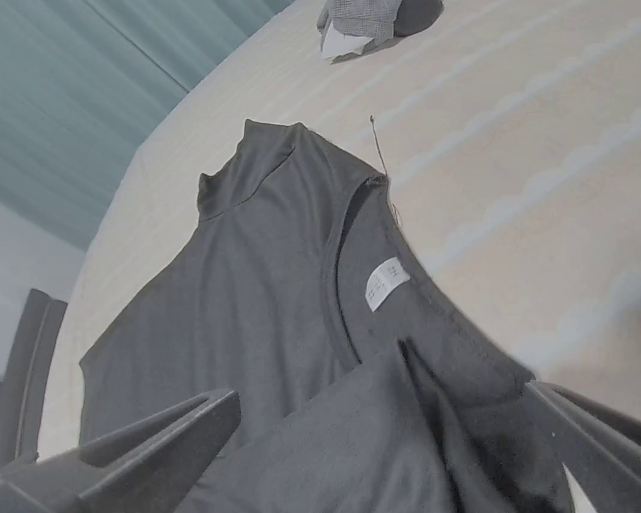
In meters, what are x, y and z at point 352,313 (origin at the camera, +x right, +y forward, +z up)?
(0.020, 0.199, -0.037)

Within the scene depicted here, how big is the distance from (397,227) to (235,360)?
166 millimetres

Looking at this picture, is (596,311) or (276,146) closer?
(596,311)

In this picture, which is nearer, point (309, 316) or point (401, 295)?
point (401, 295)

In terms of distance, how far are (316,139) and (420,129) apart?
110mm

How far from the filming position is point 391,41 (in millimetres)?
332

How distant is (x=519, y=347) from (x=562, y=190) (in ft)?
0.299

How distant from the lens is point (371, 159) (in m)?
0.253

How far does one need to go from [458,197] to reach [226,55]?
1.607 metres

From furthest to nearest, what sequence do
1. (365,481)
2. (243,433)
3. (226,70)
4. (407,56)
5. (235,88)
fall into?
(226,70)
(235,88)
(407,56)
(243,433)
(365,481)

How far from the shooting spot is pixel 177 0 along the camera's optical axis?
3.659ft

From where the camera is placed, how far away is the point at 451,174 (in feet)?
0.633

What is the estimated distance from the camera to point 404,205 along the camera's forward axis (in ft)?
0.684

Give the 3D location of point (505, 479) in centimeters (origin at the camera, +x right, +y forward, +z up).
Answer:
(7.4, 10.1, -9.6)

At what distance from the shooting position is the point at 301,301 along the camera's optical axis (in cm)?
23.1

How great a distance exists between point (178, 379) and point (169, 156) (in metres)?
0.669

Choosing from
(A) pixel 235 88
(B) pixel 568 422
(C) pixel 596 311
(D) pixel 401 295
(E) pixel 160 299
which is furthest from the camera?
(A) pixel 235 88

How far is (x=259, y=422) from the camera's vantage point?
204 millimetres

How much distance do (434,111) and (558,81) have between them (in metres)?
0.102

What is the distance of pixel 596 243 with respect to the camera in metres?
0.116

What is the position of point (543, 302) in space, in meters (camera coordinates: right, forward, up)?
(0.106, 0.125, -0.024)

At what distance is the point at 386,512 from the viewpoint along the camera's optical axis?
0.373 ft

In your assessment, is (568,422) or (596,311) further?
(596,311)
